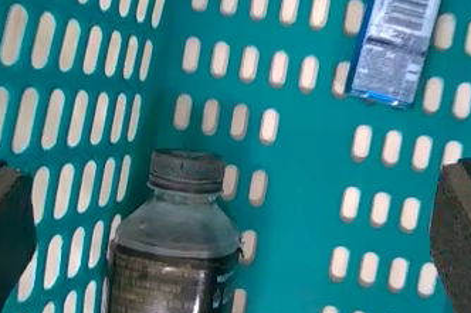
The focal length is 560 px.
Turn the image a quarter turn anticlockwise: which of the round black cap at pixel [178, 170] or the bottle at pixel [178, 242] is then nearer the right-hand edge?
the bottle
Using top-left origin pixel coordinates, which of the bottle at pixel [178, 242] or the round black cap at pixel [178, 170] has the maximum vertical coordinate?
the bottle
